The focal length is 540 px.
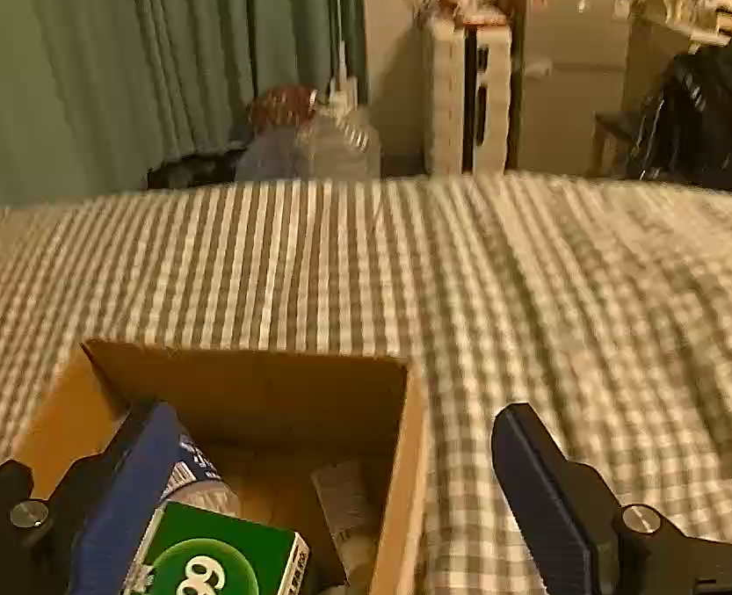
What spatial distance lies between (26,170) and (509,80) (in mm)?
1560

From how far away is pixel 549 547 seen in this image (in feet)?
0.291

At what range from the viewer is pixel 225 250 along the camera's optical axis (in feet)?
1.759

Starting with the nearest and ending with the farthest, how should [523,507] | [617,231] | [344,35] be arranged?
[523,507]
[617,231]
[344,35]

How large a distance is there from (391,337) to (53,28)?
60.81 inches

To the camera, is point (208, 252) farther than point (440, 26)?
No

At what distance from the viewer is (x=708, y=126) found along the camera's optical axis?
1000 mm

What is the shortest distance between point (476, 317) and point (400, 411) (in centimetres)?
14.9

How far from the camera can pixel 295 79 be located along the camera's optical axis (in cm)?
220.4

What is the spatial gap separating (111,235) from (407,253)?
34.0 cm

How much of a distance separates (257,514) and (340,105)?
1.512m

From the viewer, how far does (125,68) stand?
5.940 ft

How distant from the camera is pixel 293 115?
6.789ft

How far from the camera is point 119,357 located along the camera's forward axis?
318 mm

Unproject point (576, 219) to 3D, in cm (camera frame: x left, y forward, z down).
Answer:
(-21.6, 52.2, -7.7)

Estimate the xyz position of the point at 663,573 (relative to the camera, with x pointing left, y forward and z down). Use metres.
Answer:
(-0.047, 0.068, 0.044)

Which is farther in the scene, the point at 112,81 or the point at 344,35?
the point at 344,35

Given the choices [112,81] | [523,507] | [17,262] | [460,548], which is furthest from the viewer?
[112,81]

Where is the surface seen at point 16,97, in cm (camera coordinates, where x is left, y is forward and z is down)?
(93.6, 116.4, -52.6)

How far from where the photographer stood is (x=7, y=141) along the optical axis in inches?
45.20

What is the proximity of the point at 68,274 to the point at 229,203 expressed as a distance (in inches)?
7.90

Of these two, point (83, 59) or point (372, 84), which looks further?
point (372, 84)

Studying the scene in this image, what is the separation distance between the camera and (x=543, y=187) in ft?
1.928
